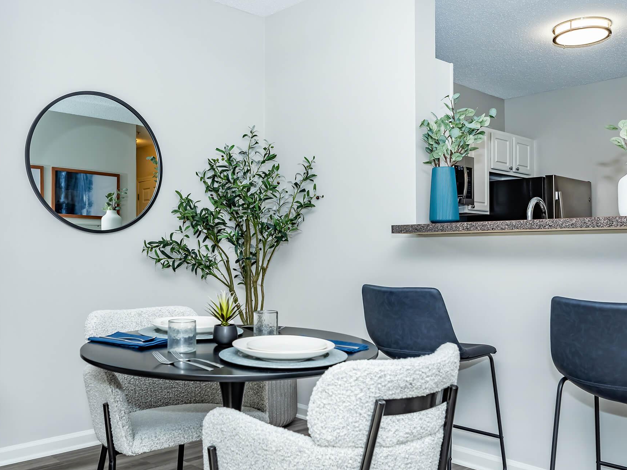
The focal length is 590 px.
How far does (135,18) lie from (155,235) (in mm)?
1265

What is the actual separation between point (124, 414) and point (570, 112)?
539cm

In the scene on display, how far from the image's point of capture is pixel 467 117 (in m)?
3.00

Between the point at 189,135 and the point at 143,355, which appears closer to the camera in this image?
the point at 143,355

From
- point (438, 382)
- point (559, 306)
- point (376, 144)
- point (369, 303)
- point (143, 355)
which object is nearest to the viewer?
point (438, 382)

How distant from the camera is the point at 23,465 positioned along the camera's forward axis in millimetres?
2821

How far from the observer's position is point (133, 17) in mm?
3421

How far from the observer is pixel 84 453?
3025 millimetres

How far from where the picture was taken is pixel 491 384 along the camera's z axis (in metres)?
2.87

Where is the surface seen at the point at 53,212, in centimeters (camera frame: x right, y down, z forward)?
(-136, -12, 306)

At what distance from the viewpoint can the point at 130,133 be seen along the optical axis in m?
3.38

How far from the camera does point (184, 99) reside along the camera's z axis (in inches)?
144

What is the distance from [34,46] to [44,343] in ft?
5.03

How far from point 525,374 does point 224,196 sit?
6.46ft

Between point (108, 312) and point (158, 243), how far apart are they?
1169mm

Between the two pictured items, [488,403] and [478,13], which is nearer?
[488,403]

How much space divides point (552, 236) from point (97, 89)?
2.47 meters

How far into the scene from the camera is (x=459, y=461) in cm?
295

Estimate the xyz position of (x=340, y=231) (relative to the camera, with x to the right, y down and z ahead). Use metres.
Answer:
(0.16, -0.02, 3.58)

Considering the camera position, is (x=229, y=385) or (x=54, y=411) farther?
(x=54, y=411)

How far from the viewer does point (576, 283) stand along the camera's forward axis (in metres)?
2.58

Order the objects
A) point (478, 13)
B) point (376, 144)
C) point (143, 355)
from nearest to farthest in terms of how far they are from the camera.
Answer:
1. point (143, 355)
2. point (376, 144)
3. point (478, 13)

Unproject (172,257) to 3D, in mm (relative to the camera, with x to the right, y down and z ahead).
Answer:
(-854, 135, 3549)
